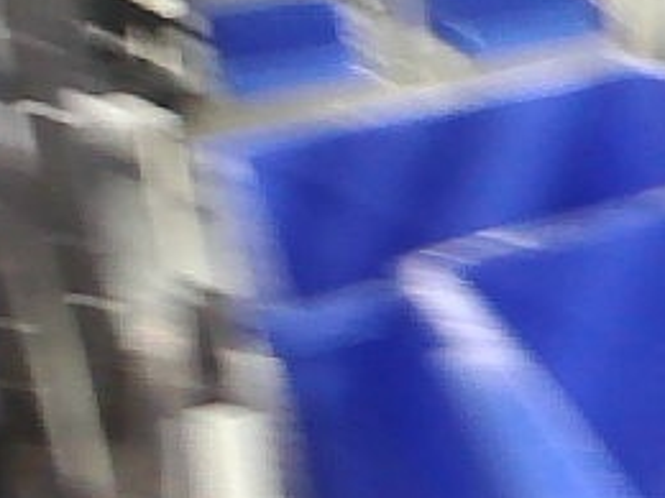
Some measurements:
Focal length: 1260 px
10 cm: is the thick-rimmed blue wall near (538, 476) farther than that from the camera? Yes.
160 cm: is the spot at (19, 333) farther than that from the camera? No.
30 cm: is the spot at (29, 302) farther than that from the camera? Yes.
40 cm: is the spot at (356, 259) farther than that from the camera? Yes.
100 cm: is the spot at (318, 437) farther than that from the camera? No.
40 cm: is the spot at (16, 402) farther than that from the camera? Yes.
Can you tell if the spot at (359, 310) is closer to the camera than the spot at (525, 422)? No.
